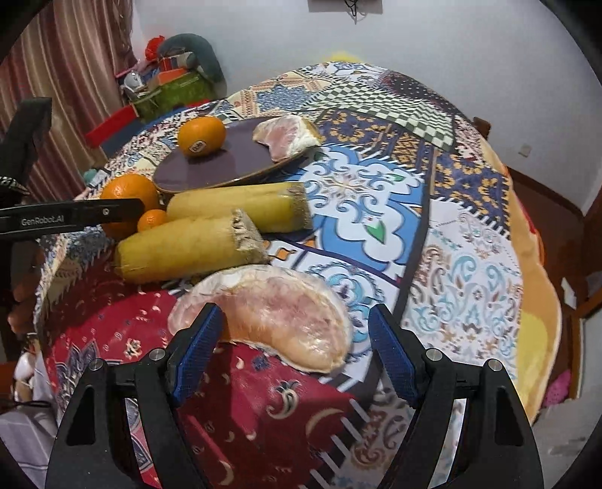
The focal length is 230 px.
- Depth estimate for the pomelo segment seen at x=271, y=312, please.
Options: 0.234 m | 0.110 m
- 0.110 m
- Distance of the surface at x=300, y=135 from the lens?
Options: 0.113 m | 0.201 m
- 0.201 m
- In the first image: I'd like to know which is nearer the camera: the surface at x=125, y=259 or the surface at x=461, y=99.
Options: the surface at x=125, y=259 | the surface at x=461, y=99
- the surface at x=125, y=259
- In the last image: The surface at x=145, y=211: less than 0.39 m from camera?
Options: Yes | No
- Yes
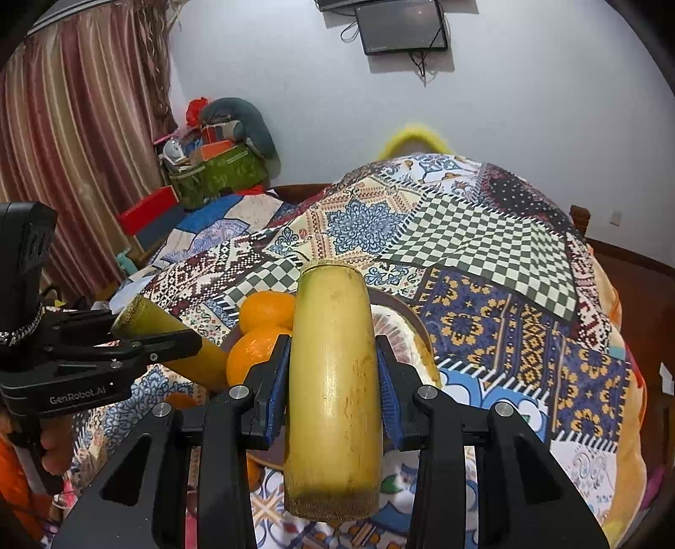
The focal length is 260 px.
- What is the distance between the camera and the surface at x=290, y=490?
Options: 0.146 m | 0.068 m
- 0.068 m
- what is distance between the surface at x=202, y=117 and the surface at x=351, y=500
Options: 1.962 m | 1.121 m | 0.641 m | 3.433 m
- 1.962 m
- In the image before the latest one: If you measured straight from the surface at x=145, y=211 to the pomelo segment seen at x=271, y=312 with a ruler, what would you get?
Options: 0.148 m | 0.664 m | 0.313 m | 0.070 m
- 0.148 m
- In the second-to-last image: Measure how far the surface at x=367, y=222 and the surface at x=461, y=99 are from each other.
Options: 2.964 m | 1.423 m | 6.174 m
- 1.423 m
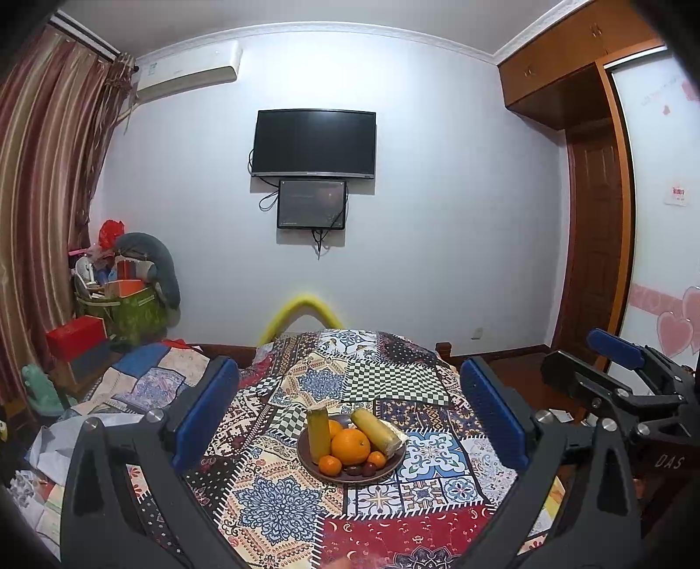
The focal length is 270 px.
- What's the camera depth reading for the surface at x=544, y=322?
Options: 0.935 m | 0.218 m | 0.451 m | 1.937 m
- 1.937 m
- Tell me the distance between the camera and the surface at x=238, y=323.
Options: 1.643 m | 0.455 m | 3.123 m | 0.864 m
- 1.643 m
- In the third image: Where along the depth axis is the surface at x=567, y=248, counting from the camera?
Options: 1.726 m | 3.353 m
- 1.726 m
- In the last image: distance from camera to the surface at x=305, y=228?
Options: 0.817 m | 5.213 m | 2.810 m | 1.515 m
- 1.515 m
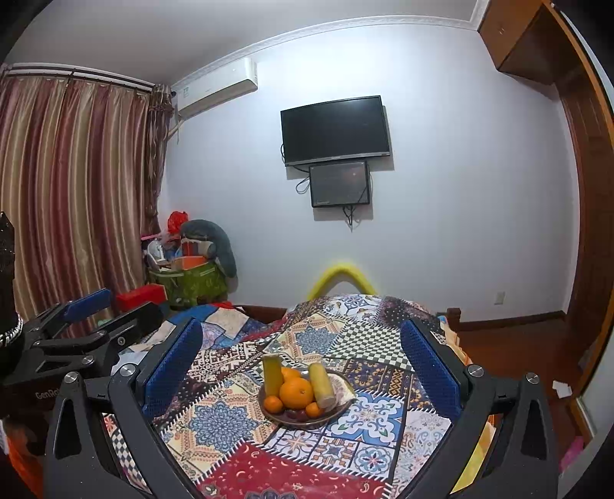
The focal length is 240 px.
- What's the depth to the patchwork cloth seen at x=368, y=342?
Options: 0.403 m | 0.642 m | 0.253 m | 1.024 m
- 0.642 m
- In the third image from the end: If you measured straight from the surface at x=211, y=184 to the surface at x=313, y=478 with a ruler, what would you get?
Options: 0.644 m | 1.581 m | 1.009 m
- 1.581 m
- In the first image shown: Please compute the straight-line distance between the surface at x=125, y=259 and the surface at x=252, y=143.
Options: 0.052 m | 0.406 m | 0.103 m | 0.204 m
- 0.204 m
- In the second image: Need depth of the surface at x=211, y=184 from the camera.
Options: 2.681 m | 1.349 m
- 1.349 m
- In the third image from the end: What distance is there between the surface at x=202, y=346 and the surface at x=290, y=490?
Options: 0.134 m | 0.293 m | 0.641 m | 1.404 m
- 0.134 m
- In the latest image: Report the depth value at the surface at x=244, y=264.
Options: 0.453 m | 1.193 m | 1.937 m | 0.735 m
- 1.937 m
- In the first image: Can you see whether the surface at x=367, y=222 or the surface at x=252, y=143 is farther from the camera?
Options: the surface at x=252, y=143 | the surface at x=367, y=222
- the surface at x=252, y=143
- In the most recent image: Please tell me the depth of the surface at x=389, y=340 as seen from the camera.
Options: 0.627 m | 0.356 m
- 0.627 m
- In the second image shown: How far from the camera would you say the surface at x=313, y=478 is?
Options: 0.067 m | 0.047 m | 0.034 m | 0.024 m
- 0.067 m
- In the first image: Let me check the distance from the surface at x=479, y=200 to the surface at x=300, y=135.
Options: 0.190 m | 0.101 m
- 0.190 m
